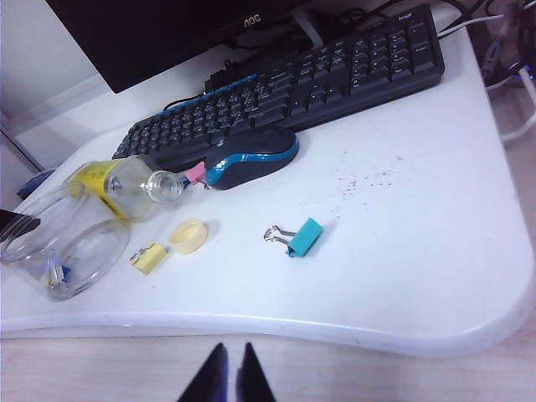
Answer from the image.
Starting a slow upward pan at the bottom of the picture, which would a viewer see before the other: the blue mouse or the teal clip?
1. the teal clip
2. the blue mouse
1
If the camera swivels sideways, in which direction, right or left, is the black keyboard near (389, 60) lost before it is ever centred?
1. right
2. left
2
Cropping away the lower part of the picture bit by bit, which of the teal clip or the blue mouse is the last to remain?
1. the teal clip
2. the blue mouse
2
